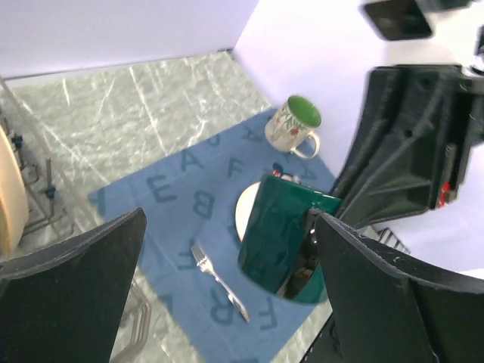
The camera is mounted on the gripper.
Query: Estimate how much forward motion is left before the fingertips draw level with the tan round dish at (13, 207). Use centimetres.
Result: Estimated 8 centimetres.
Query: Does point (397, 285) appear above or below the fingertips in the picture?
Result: In the picture, point (397, 285) is below the fingertips.
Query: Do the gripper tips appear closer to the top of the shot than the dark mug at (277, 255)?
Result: Yes.
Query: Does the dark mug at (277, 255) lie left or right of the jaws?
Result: I'm going with right.
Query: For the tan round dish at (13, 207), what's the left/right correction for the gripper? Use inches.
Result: Estimate: 8 inches left.
